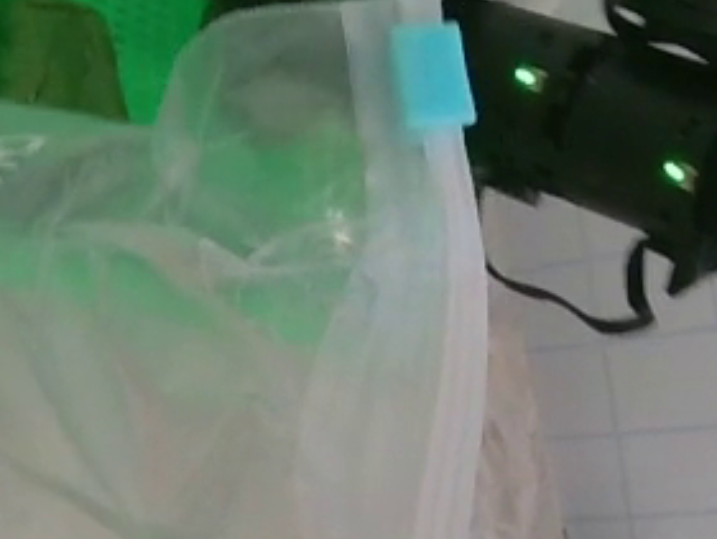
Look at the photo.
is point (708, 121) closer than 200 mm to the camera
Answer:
no
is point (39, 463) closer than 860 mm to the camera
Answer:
yes
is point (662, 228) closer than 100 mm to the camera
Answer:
no
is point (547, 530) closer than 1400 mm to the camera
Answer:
yes
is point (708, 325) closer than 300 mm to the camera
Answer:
no
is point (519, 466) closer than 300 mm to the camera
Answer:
no
